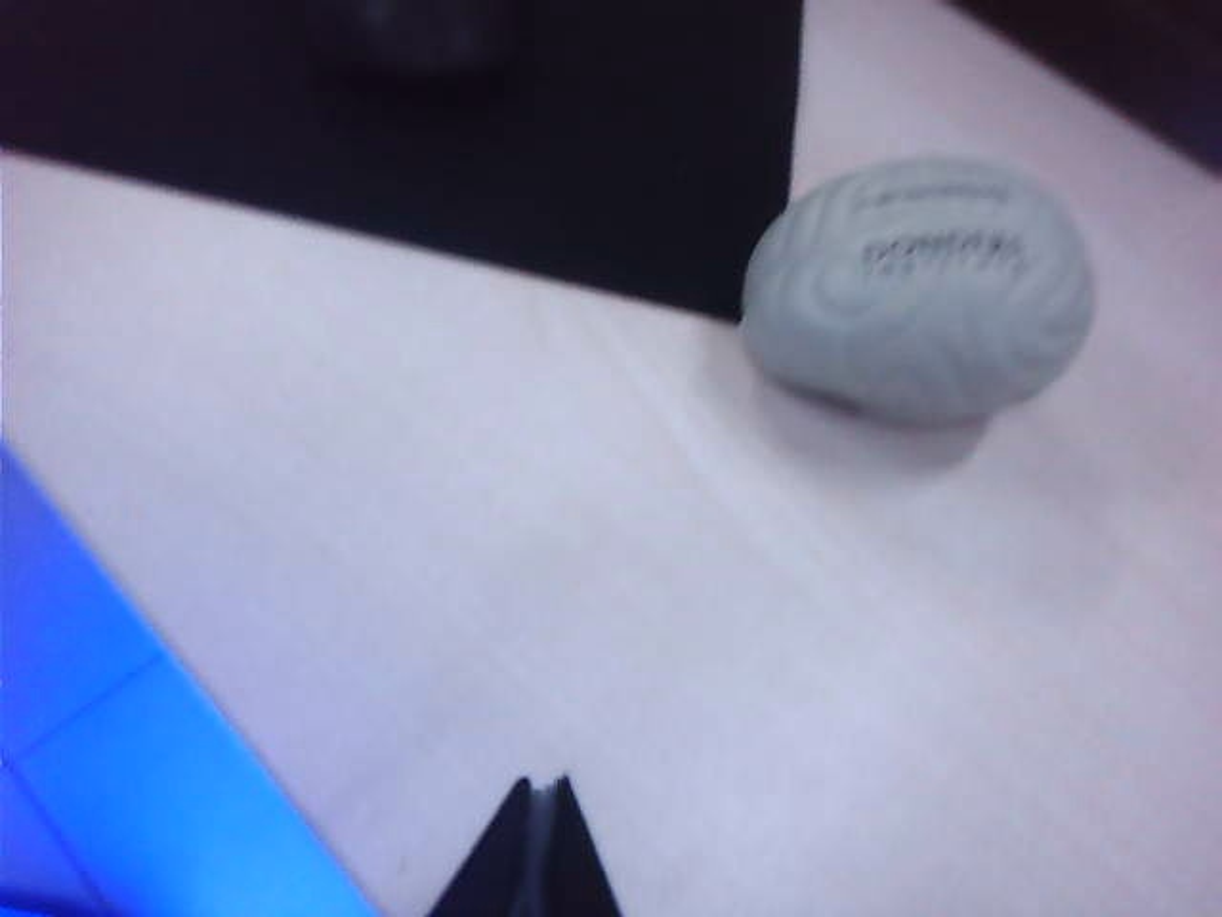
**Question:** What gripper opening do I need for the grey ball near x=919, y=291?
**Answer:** 7.1 cm.

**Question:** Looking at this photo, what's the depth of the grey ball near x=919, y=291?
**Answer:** 17.3 cm.

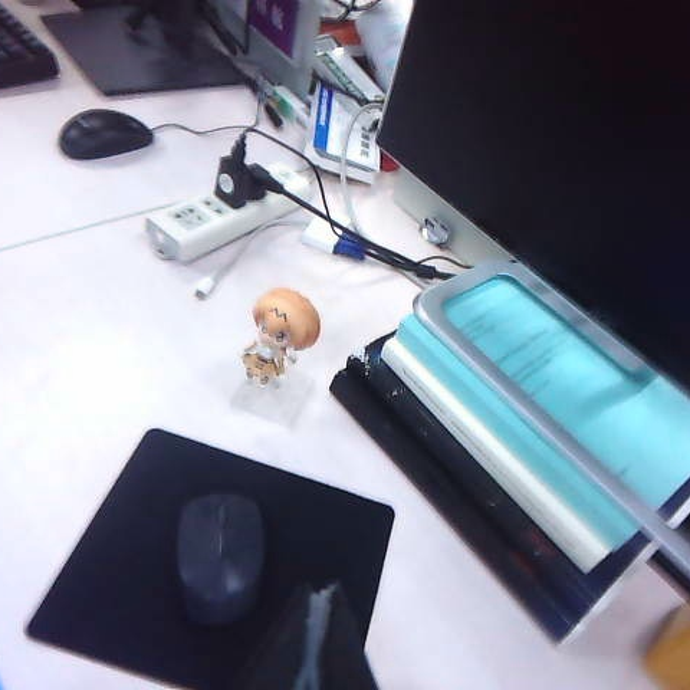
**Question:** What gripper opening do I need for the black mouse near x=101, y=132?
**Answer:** 5.6 cm.

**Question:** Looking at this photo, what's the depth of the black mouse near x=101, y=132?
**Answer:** 78.2 cm.

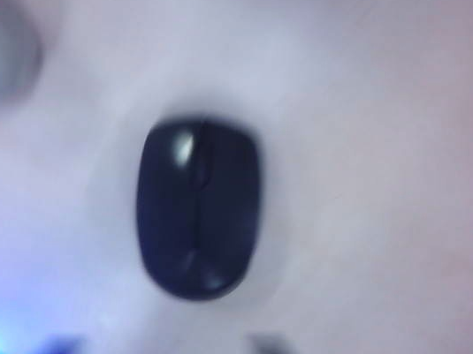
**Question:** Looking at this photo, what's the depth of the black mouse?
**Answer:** 20.0 cm.

